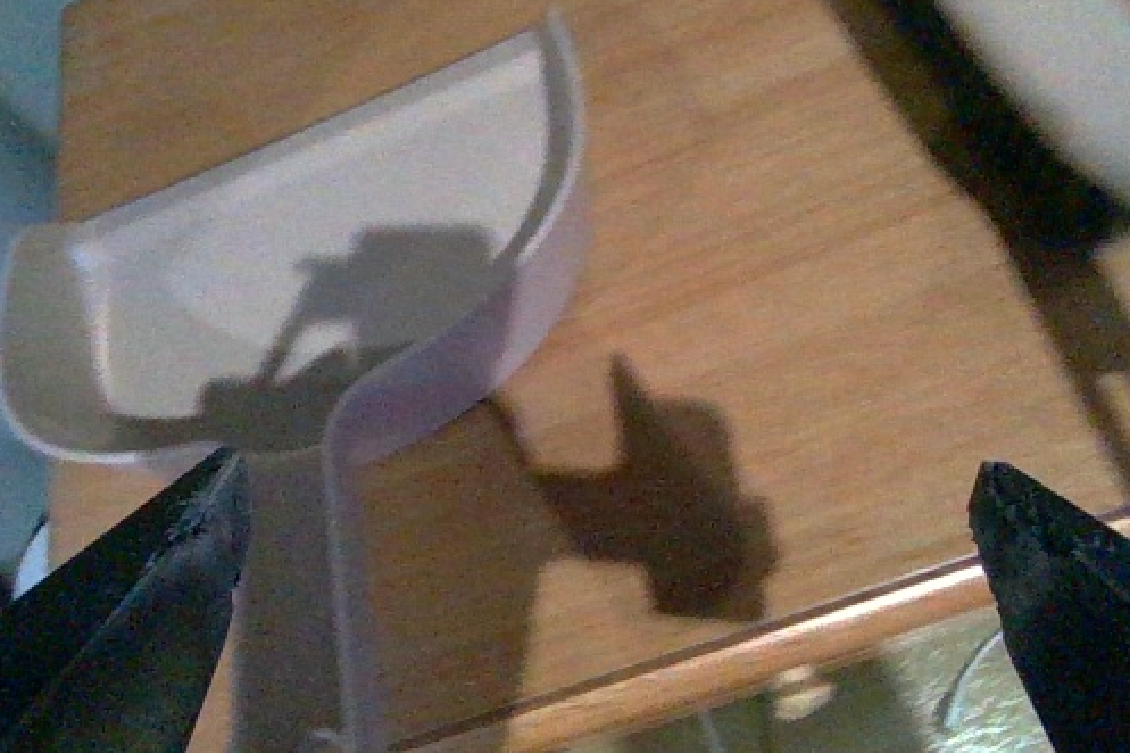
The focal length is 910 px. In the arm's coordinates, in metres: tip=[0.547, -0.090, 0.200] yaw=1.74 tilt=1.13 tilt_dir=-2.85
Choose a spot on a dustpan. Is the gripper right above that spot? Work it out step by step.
Dustpan: pixel (328, 265)
Going straight down, the gripper lands at: (708, 732)
Offset right in the image ≈ -0.122 m
Offset up in the image ≈ 0.158 m
Image right, in the arm's axes = (cos(yaw), sin(yaw)) = (cos(1.74), sin(1.74)) = (-0.168, 0.986)
Image up, in the arm's axes = (-sin(yaw), cos(yaw)) = (-0.986, -0.168)
Move = offset right × image right + offset up × image up = -0.122 × (-0.168, 0.986) + 0.158 × (-0.986, -0.168) = (-0.135, -0.147) m
Target = tip + move = (0.547, -0.090) + (-0.135, -0.147) = (0.412, -0.237) m
Length of the move = √((-0.135)² + (-0.147)²) = 0.200 m
Lined up (within 0.02 m)? 0.200 ≥ 0.02, so no
